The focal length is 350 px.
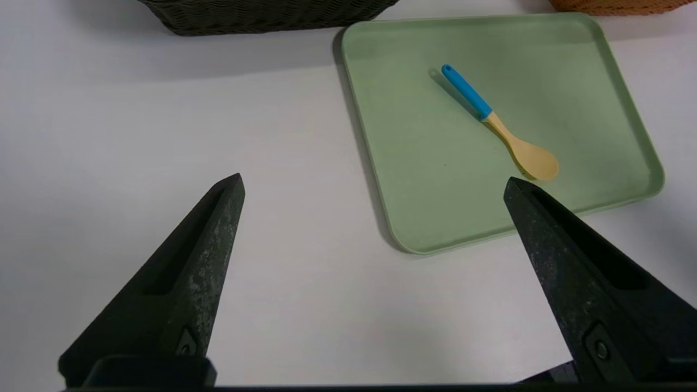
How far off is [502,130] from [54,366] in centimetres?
47.3

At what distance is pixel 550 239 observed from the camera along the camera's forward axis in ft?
0.316

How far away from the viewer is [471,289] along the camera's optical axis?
0.356 m

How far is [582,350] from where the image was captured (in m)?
0.084

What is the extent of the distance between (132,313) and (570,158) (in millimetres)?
478

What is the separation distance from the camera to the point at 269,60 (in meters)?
0.374

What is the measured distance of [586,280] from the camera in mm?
82

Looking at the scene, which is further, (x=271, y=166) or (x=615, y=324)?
(x=271, y=166)

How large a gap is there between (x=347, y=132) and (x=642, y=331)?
1.065 feet

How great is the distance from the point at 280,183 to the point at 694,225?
0.515 meters

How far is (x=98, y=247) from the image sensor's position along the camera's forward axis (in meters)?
0.294

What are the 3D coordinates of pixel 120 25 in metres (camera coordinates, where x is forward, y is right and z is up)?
(0.349, -0.228, 0.174)

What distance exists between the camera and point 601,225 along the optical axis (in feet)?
1.350

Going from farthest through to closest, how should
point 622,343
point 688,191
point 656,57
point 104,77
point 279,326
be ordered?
point 656,57 → point 688,191 → point 104,77 → point 279,326 → point 622,343

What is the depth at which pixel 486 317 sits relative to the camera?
13.85 inches

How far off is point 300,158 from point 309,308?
0.475 feet

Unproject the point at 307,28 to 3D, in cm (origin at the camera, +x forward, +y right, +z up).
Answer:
(39.0, -4.5, 18.9)

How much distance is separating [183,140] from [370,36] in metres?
0.237

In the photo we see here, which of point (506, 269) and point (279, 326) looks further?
point (506, 269)

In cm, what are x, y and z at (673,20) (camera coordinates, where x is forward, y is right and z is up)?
(54.0, 50.3, 27.4)

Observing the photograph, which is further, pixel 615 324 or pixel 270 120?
pixel 270 120

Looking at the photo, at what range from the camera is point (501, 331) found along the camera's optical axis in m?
0.351

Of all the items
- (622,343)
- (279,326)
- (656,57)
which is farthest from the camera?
(656,57)
